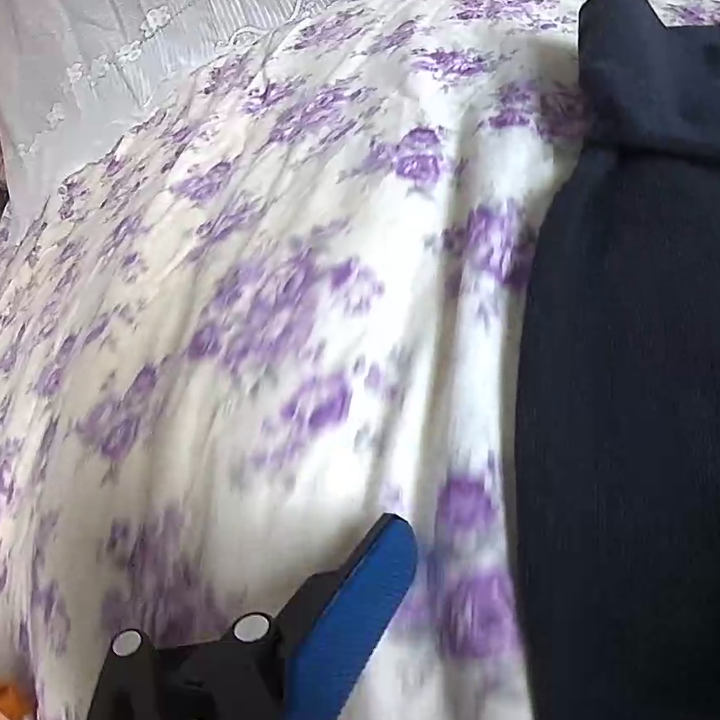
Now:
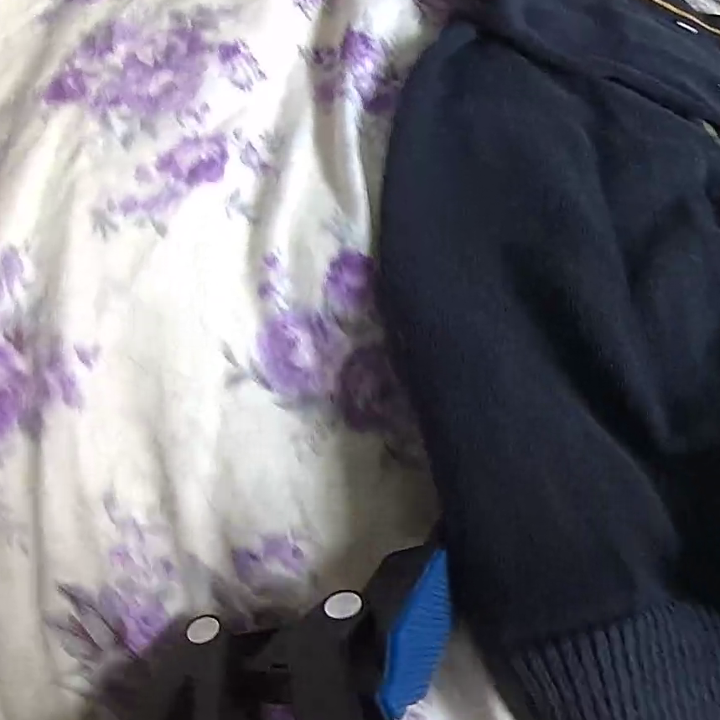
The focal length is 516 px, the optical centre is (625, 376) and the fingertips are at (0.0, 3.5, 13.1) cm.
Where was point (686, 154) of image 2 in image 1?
out of view
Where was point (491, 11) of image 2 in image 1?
[619, 126]
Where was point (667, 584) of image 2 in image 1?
out of view
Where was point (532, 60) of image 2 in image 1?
[693, 162]
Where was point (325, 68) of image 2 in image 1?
[455, 254]
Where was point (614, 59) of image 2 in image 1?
out of view
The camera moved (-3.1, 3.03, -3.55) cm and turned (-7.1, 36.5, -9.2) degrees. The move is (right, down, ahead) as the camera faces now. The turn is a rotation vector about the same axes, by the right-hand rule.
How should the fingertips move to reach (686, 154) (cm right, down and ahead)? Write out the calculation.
Match in image 1: out of view, so can't triangulate
Estimated depth: about 21.1 cm
Right of the camera: about 2.7 cm
Down from the camera: about -9.8 cm
From the fingertips = (right, down, depth) - fingertips = (2.7, -9.8, 21.1) - (0.0, 3.5, 13.1) = (2.7, -13.3, 8.0) cm
Between the fingers? no
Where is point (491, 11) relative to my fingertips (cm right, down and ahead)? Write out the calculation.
Match in image 1: (619, 126)
Lens distortion: too large to triangulate
Estimated depth: about 17.1 cm
Right of the camera: about -5.6 cm
Down from the camera: about -15.3 cm
From the fingertips = (right, down, depth) - fingertips = (-5.6, -15.3, 17.1) - (0.0, 3.5, 13.1) = (-5.6, -18.8, 4.0) cm
Between the fingers? no
